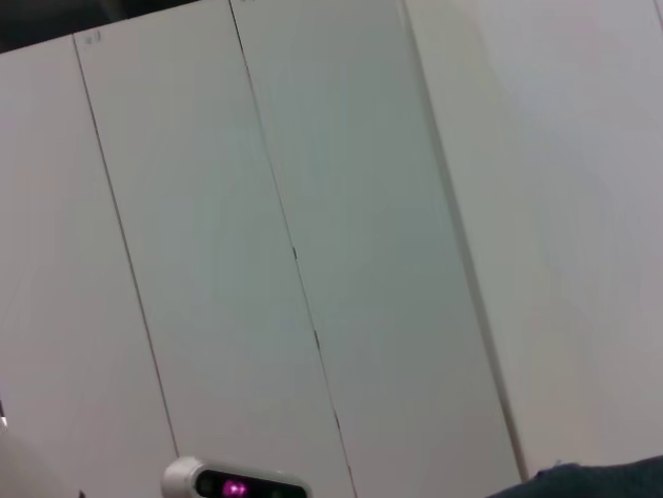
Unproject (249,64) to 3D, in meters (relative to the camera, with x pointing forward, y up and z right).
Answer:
(1.474, 0.424, -0.187)

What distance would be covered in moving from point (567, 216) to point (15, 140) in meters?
1.236

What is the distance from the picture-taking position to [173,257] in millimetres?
1478

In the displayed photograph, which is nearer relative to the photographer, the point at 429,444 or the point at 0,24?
the point at 429,444

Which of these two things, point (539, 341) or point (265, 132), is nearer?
point (539, 341)

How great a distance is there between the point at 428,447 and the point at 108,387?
73.7cm

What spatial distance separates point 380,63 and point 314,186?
0.316 m

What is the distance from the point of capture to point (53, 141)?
148.2 cm

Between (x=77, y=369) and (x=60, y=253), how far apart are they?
26.8 cm

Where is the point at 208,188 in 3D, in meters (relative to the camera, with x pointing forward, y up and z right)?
(1.478, 0.139, -0.284)

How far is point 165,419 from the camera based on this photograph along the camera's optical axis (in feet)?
4.806

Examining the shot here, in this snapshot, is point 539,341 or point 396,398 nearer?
point 539,341

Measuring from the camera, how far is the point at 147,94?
1.478 meters

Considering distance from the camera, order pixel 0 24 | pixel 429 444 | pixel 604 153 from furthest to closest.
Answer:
pixel 0 24, pixel 429 444, pixel 604 153

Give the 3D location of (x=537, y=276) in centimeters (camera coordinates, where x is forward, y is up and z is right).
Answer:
(98.6, -4.2, 31.8)

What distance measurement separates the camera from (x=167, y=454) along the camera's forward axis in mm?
1462

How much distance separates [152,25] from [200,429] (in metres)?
0.928

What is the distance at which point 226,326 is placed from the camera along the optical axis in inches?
57.94

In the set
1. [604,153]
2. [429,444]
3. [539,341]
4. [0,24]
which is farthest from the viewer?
[0,24]

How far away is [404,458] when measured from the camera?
142.5cm

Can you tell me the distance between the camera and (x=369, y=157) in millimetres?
1457

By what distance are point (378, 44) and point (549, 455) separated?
0.929 meters

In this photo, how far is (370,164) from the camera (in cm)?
145.7
